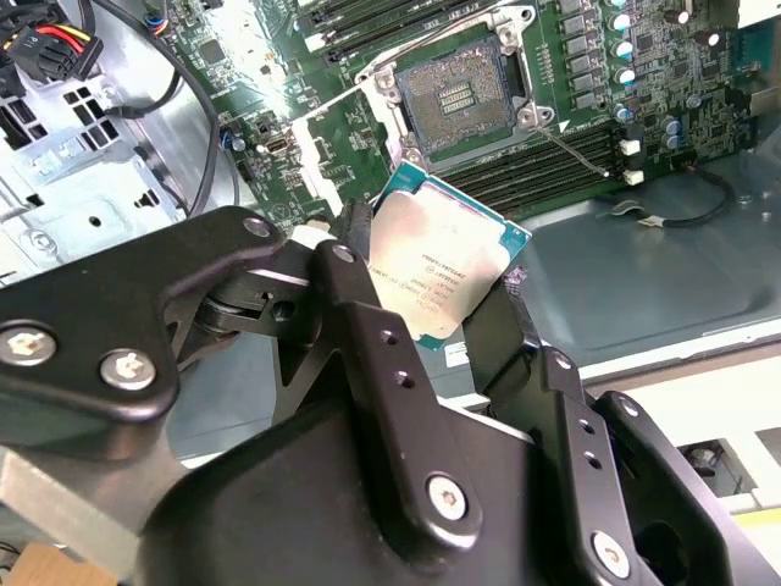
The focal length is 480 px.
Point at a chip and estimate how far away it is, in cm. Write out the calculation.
Location: (454, 94)
Endpoints: (408, 113), (505, 80)
Size in pixels = sqrt((505 - 408)^2 + (113 - 80)^2) = 102 px
Actual size: about 5.8 cm
Distance from the camera = focal length * actual size / size in pixels = 480 * 5.8 / 102 = 27.3 cm
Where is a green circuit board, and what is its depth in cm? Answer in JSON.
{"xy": [272, 60], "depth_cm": 27.2}
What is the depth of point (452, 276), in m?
0.148
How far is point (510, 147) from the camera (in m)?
0.296
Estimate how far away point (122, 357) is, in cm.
6.3
